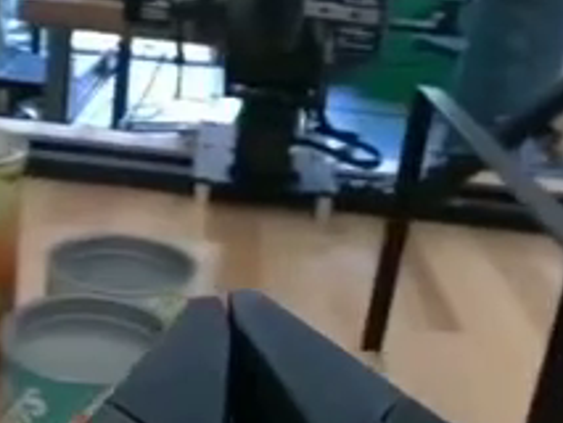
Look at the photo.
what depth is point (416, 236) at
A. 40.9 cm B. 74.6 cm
B
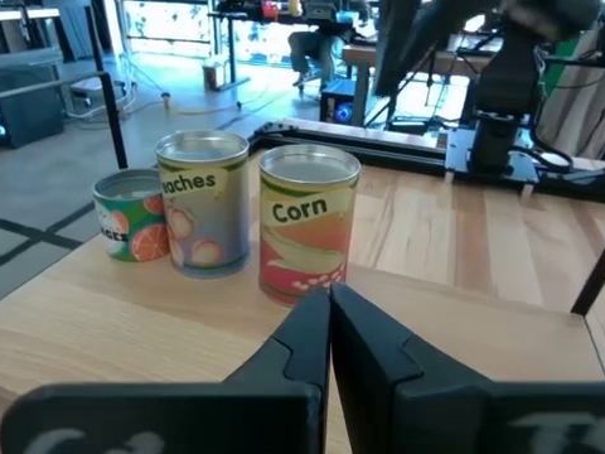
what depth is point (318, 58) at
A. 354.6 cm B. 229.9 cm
A
